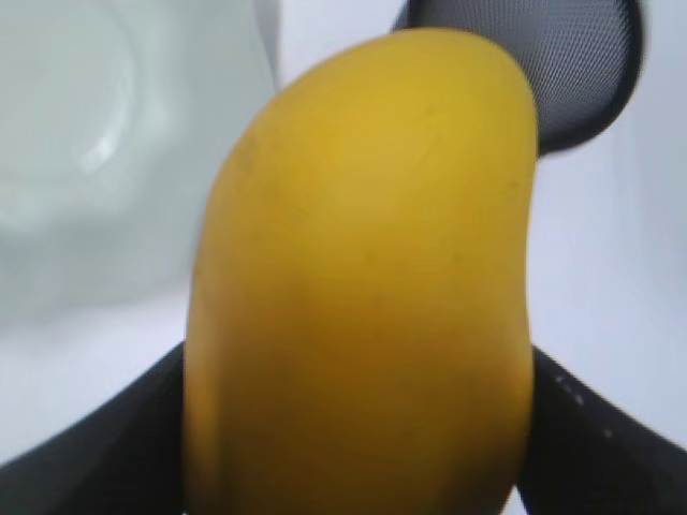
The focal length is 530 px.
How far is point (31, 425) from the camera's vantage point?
0.214 metres

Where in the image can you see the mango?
(366, 279)

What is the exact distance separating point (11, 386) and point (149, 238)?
0.079m

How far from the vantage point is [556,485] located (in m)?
0.091

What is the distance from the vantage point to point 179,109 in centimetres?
22.2

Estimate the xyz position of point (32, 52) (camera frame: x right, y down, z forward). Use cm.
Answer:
(-12.6, -7.6, 21.6)

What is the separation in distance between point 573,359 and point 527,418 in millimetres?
174

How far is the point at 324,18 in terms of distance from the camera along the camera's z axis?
0.774 ft

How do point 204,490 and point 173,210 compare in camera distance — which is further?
point 173,210

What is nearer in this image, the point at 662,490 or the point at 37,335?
the point at 662,490

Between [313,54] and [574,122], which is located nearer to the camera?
[574,122]

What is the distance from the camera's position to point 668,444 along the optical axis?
0.078 m

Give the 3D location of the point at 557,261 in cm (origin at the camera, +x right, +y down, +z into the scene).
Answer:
(10.2, 1.1, 25.4)

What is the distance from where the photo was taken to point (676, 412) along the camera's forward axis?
261mm

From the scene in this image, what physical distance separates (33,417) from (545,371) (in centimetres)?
20.4

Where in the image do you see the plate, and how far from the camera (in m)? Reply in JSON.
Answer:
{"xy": [97, 151], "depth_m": 0.218}

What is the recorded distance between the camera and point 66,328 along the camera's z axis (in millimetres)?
217

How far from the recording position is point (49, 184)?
0.214 m

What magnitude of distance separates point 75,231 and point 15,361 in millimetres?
57
